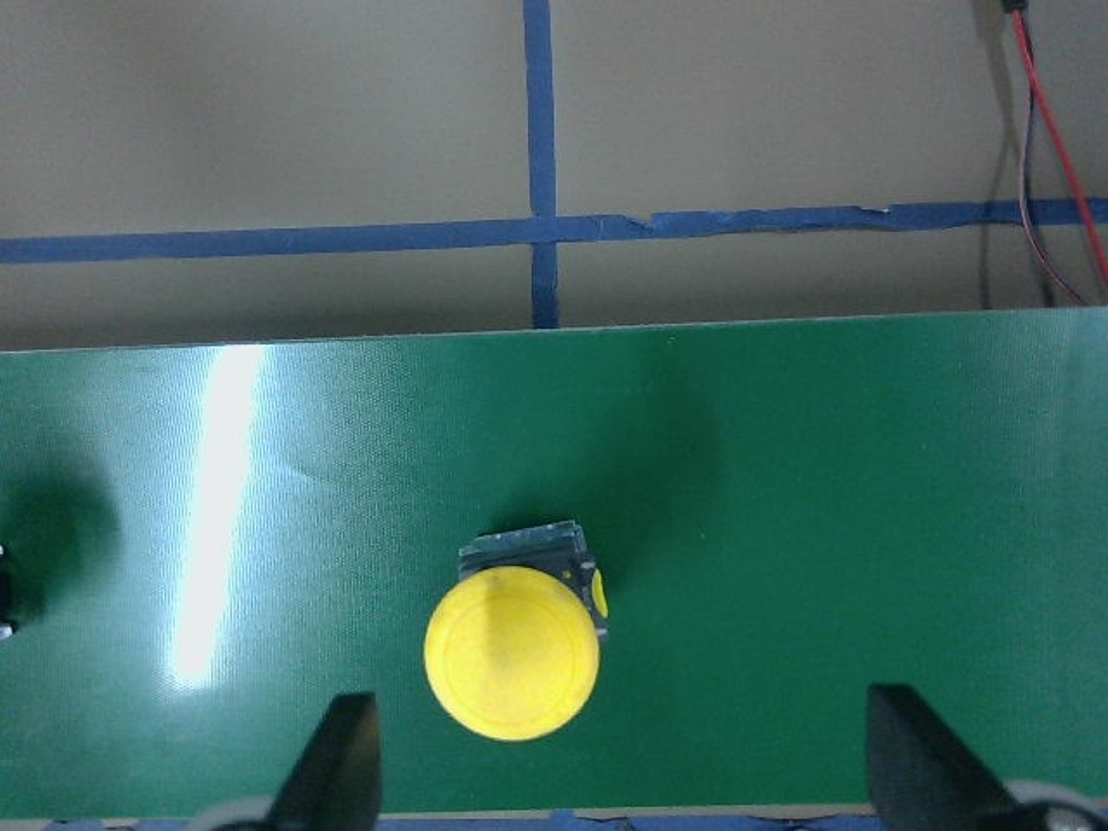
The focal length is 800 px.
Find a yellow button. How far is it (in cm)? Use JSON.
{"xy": [509, 648], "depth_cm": 19.6}
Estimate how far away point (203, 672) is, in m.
0.25
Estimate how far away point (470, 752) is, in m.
0.25
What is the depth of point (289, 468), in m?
0.25
